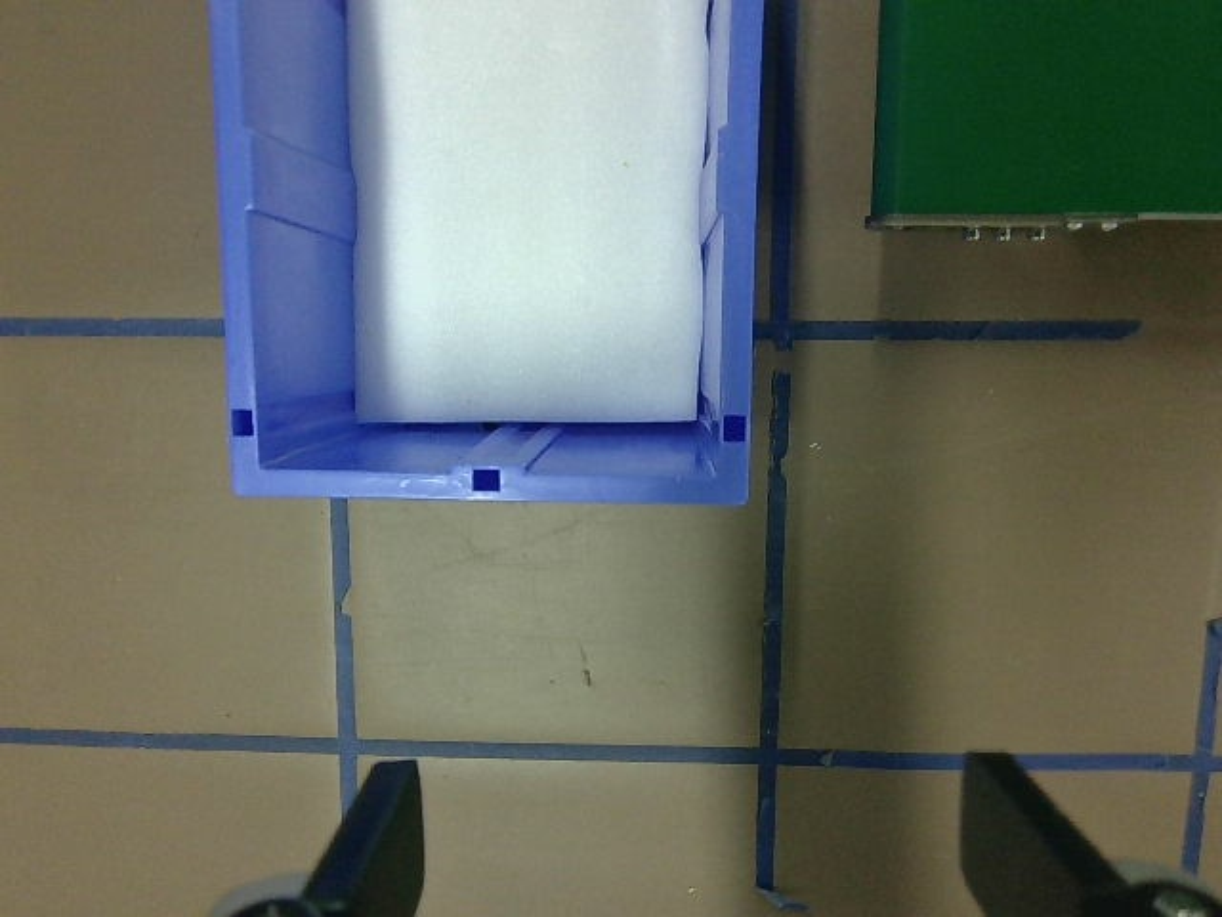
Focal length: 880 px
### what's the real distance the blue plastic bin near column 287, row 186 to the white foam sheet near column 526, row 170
From the blue plastic bin near column 287, row 186 to the white foam sheet near column 526, row 170 it is 113 mm.

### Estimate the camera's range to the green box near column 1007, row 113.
Judging by eye, the green box near column 1007, row 113 is 370 mm from the camera.

